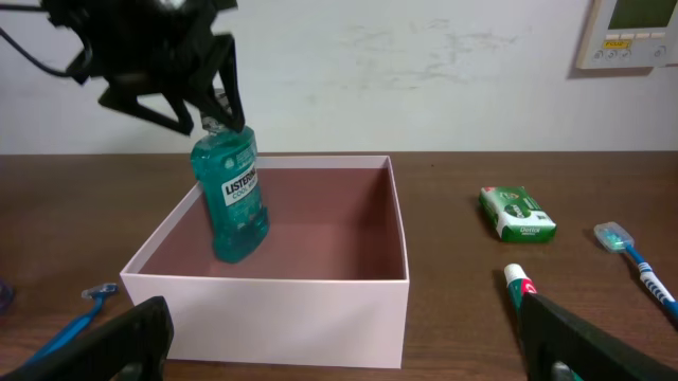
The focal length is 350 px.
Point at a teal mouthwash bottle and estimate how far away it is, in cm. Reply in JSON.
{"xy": [225, 151], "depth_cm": 31.4}
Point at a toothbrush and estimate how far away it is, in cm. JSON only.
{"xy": [612, 236], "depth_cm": 37.0}
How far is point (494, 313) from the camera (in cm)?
30.2
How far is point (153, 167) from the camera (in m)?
0.600
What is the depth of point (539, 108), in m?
0.581
